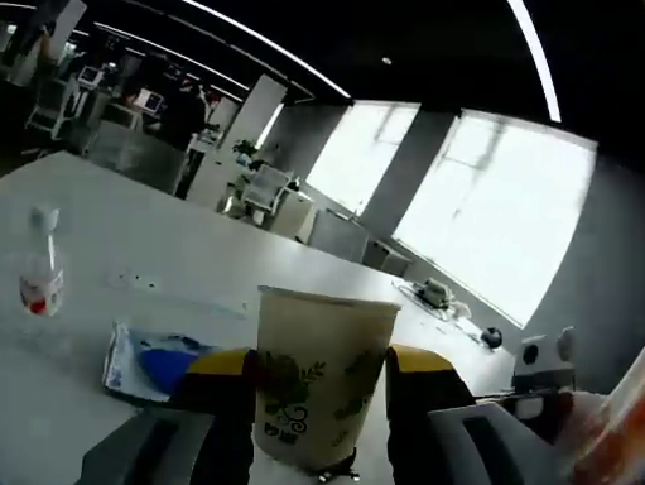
Looking at this photo, what's the depth of the surface at (525, 168) in m? Leave out the unit. 1.93
Relative to the surface at (110, 238), how far back does the surface at (490, 378) sit in m? Leave out the unit. 0.35
Is the surface at (456, 255) or is the surface at (486, 361) the farther one from the camera? surface at (456, 255)
Could you estimate how far the surface at (417, 35) is from the camera in m? Leave out the unit. 2.05
the depth at the surface at (245, 128) in m? Leave out the unit. 5.29
If I drew a straight line from the surface at (486, 361) to the surface at (490, 378), how long would it be in m? Leave out the unit. 0.19
